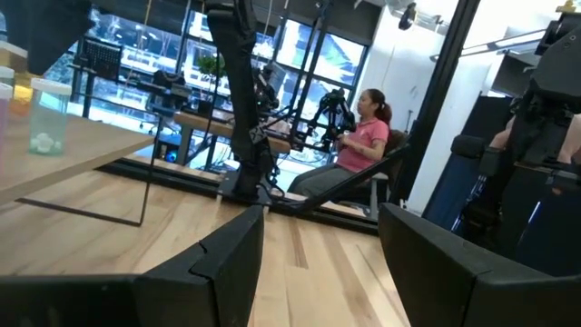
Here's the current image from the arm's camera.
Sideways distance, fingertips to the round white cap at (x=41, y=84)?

I'd say 0.220 m to the left.

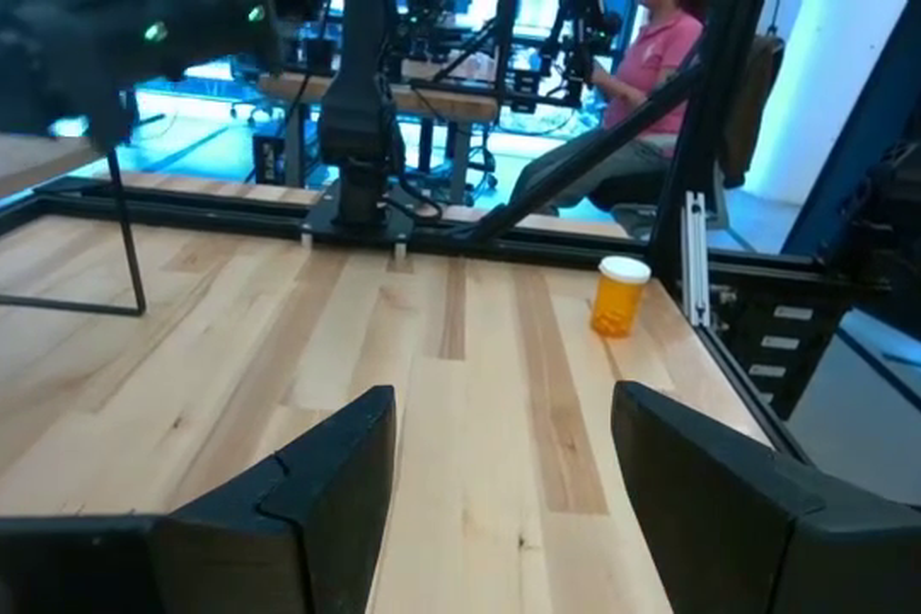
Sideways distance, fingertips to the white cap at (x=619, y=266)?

I'd say 0.144 m to the right.

